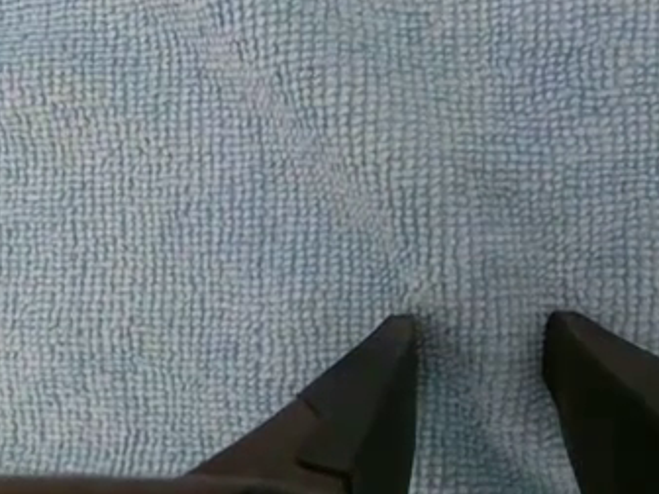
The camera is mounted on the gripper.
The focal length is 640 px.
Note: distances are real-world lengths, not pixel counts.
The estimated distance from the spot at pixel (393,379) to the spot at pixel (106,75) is 86 millimetres.
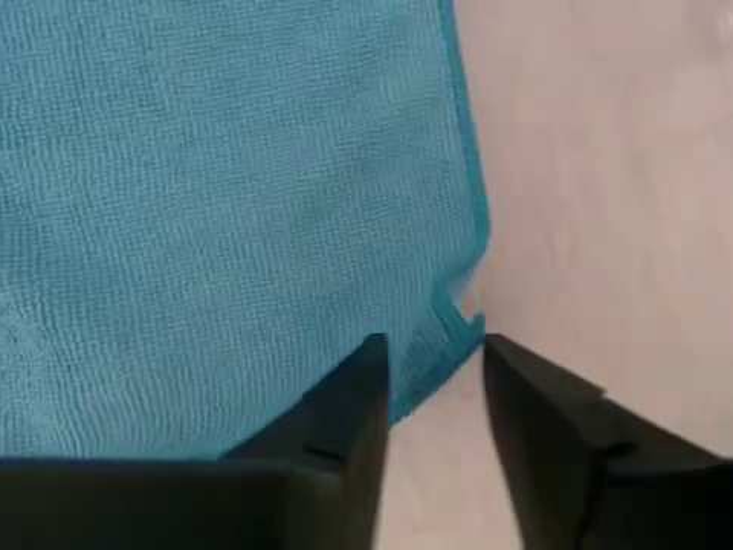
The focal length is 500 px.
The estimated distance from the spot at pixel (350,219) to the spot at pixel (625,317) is 92 millimetres.
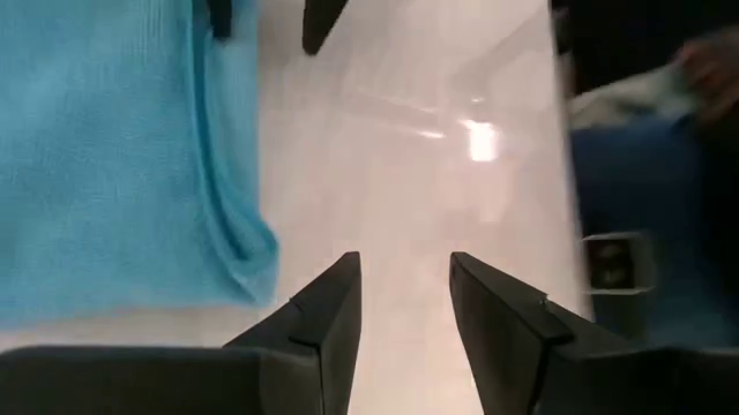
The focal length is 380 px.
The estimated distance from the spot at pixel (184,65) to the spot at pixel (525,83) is 252 millimetres.
